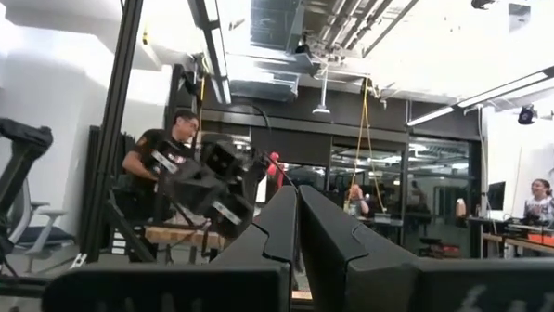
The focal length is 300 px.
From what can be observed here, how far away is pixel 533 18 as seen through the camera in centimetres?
334.1

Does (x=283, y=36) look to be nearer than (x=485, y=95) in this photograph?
Yes

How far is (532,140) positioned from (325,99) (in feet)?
11.027

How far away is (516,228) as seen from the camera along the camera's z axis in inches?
138.47

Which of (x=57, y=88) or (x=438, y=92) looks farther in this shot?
(x=438, y=92)

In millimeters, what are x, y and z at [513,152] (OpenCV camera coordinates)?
(3845, -52, 4898)

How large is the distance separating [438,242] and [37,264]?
543.1cm

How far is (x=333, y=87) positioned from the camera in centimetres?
547.4

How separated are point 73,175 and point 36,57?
5.392 ft

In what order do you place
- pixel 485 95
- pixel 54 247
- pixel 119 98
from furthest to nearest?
pixel 485 95, pixel 54 247, pixel 119 98

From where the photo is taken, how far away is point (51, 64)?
12.652ft

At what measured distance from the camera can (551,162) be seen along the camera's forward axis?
4621mm

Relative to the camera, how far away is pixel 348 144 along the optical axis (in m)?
5.317

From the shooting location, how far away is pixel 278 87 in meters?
5.208

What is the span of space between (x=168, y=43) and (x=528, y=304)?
15.898ft

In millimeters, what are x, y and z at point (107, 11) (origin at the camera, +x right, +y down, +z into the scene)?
(-2119, -1800, 3702)

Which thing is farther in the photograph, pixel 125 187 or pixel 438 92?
pixel 438 92

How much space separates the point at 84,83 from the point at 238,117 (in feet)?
7.753

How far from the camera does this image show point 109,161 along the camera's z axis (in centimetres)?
80.2

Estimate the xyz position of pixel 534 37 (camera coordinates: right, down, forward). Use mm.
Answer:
(3091, -1417, 3595)

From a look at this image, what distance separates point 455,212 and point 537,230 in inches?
71.09

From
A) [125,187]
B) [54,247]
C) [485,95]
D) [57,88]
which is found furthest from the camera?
[485,95]

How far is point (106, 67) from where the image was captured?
4.033 m
